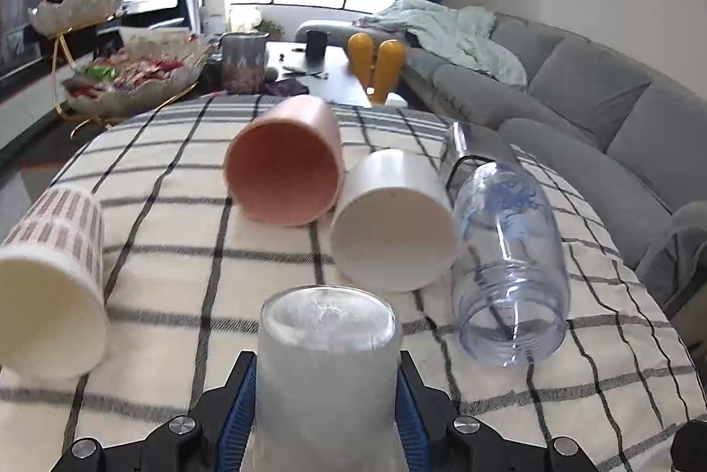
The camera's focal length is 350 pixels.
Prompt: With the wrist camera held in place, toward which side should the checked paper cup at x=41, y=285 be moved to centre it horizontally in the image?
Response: Right.

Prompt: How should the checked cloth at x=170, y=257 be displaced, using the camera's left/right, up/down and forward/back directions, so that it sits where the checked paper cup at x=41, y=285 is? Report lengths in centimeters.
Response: 1.7 centimetres left, 1.4 centimetres down, 9.2 centimetres back.

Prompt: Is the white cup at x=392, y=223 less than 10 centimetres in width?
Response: Yes.

